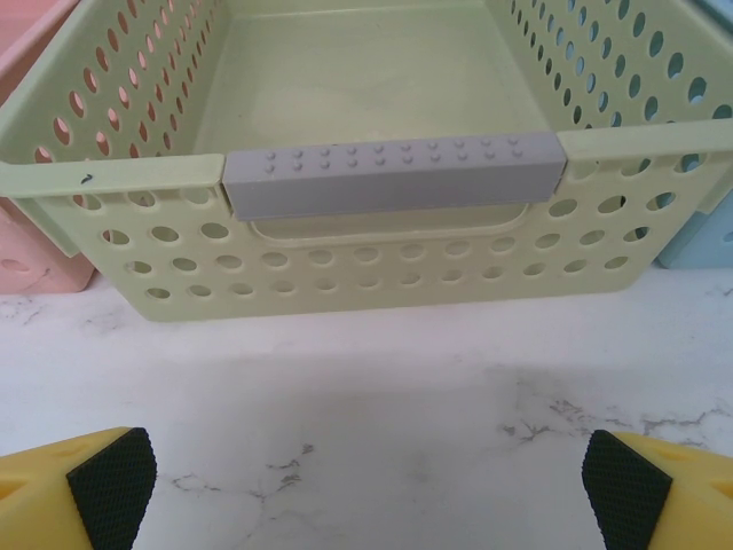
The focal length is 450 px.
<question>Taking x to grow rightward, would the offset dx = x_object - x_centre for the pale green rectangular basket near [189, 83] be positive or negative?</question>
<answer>negative</answer>
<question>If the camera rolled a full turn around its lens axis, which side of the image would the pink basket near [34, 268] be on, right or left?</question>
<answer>left</answer>
